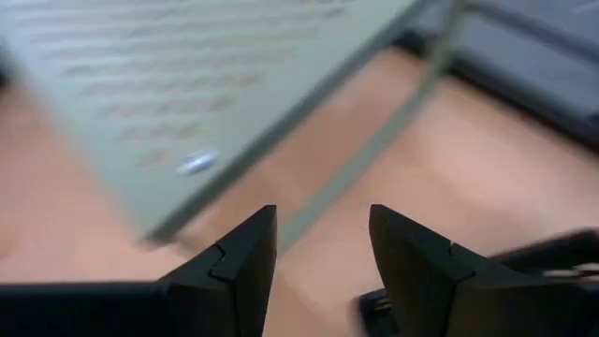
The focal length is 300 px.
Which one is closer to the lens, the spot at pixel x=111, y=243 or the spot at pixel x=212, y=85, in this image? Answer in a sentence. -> It's the spot at pixel x=212, y=85.
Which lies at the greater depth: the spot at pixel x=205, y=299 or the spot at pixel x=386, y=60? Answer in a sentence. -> The spot at pixel x=386, y=60 is the more distant one.
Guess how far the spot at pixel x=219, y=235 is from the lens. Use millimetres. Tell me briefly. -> Around 251 mm.
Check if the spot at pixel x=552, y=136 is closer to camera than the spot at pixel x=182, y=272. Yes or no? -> No
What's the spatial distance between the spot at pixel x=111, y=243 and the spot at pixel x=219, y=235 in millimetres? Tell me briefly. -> Somewhere around 93 mm.
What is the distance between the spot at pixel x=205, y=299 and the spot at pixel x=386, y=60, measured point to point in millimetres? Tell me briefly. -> Around 318 mm.
